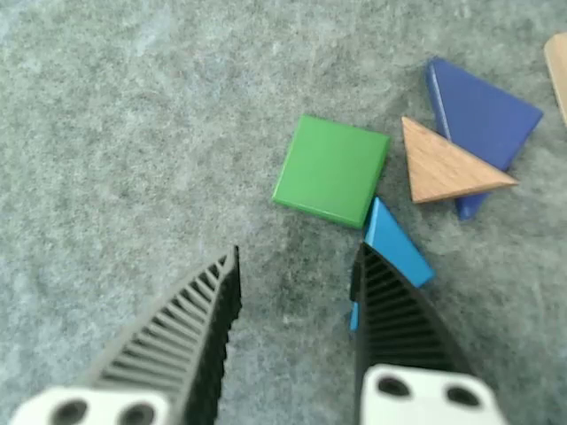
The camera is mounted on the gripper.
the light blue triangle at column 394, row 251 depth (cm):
12.5
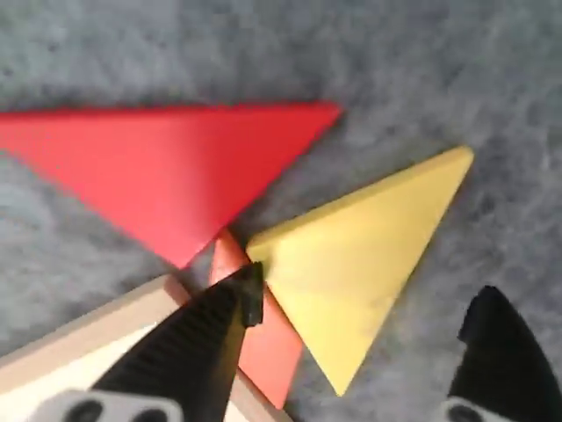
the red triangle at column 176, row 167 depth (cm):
10.7
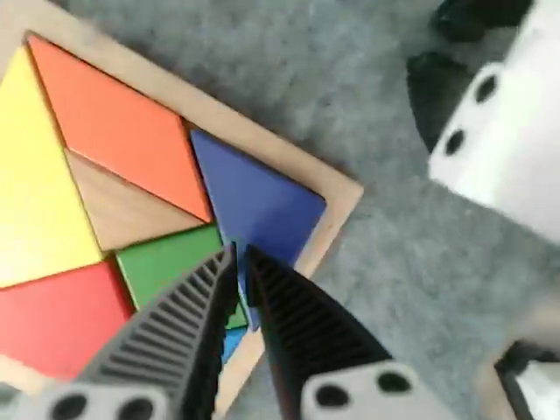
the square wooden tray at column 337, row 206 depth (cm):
12.5
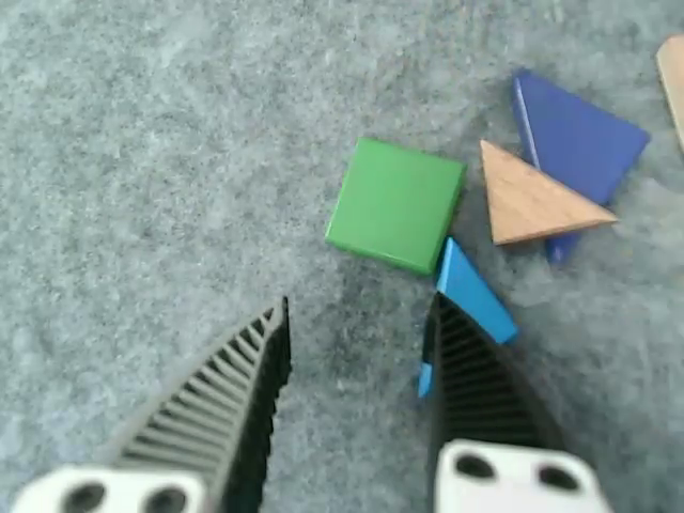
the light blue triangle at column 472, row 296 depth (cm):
12.8
